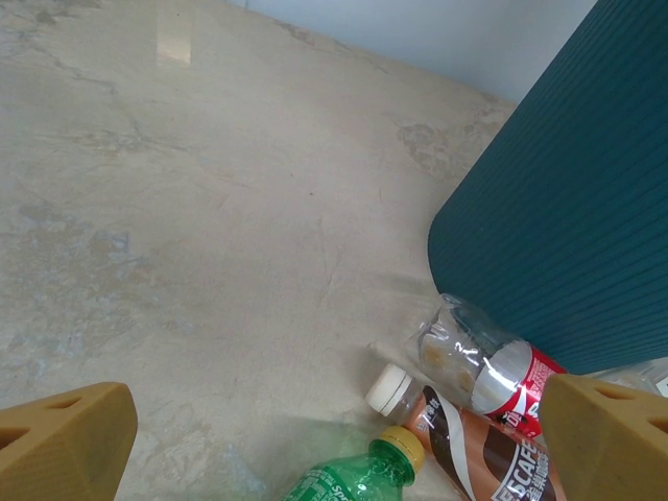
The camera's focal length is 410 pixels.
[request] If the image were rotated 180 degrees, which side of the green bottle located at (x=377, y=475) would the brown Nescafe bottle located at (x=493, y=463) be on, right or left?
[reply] left
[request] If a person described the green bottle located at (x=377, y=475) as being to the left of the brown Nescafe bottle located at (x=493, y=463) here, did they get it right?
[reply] yes
